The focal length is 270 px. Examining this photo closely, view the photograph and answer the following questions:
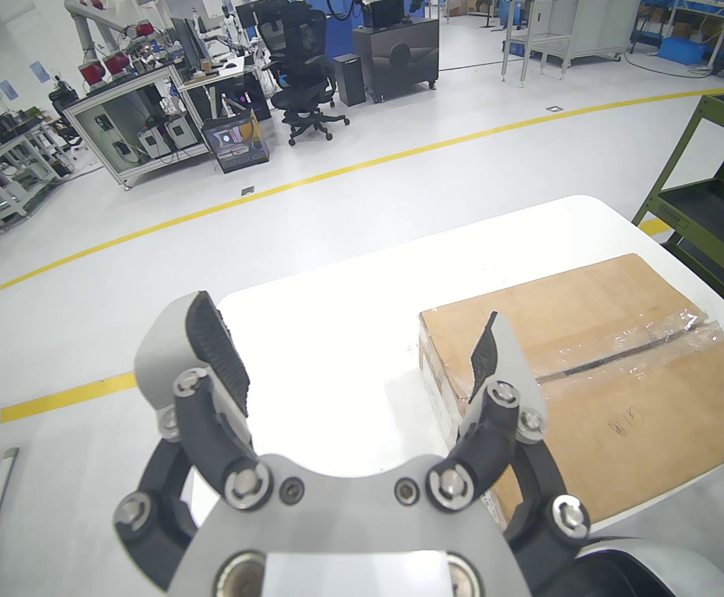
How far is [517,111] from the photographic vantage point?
2448 mm

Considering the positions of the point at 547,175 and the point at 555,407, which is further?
the point at 547,175

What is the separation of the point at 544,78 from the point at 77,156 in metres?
6.794

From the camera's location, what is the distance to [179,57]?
2178mm

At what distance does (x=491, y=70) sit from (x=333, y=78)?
2.295 metres

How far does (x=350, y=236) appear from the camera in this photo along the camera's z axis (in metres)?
1.700

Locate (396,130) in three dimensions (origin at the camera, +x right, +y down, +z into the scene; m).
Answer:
(0.428, -1.638, 2.555)

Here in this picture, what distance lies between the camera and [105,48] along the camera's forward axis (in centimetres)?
263.5

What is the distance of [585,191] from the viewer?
5.314ft

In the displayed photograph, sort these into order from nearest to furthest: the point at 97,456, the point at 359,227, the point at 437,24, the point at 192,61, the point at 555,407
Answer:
1. the point at 555,407
2. the point at 97,456
3. the point at 359,227
4. the point at 192,61
5. the point at 437,24

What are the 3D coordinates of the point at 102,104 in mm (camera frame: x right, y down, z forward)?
(-2338, -1838, 2285)

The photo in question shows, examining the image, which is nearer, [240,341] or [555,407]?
[555,407]

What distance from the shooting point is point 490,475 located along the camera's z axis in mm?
68

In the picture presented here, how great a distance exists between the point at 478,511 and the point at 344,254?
1580 millimetres

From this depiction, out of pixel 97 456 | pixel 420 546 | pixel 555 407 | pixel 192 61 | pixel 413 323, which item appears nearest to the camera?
pixel 420 546

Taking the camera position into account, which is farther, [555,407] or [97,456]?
[97,456]

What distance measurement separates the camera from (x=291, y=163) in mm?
2450

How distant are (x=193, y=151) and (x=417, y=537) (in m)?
3.450

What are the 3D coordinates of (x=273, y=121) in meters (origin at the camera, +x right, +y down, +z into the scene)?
(-0.975, -2.217, 3.261)

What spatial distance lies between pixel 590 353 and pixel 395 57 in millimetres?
3782

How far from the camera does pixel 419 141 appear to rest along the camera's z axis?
7.721 feet

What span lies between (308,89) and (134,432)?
9.996ft

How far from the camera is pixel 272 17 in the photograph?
2.439 metres
